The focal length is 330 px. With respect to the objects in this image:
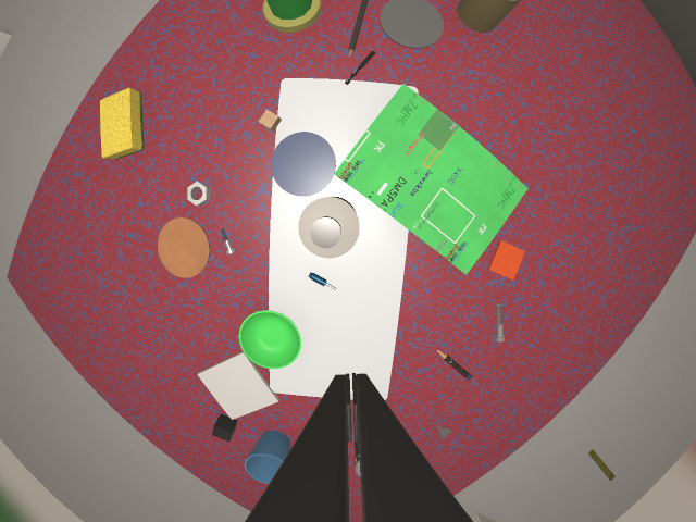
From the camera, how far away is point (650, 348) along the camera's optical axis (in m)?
1.567

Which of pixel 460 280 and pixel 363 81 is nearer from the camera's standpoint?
pixel 363 81

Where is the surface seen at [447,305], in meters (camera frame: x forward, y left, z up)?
(0.505, -0.157, -0.070)

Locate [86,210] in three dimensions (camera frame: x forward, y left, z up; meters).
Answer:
(0.475, 0.484, 0.094)

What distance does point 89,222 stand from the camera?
0.479m

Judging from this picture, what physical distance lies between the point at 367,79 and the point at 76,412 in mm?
2763

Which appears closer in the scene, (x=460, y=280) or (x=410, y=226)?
(x=410, y=226)

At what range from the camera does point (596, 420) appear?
167.1 cm

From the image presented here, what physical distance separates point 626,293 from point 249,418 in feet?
2.574

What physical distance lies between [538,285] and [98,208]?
0.787m

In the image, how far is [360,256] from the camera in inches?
19.23

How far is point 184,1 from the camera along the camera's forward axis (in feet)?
1.318

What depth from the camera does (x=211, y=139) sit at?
0.455 metres

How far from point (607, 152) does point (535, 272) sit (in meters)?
0.270

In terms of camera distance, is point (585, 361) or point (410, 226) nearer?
point (410, 226)

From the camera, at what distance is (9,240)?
1433 mm

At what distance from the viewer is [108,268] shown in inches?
19.54

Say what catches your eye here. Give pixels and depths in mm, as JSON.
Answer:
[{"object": "bowl", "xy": [270, 339], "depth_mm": 512}, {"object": "book", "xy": [433, 178], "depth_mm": 445}, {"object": "cube", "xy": [270, 120], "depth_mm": 428}, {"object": "coaster", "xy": [303, 163], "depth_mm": 458}, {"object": "plug", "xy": [320, 280], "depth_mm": 485}, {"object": "bottle", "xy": [328, 226], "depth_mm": 317}]
